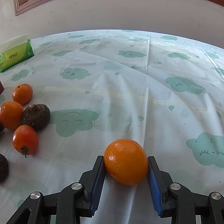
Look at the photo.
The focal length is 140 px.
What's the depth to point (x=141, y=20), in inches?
24.2in.
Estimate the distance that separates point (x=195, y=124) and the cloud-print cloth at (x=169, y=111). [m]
0.038m.
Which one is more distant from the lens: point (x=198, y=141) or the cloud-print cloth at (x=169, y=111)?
The cloud-print cloth at (x=169, y=111).
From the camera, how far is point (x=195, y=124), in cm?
14.8cm.
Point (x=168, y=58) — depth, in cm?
28.2cm.
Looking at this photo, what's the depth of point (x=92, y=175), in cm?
8.8cm.
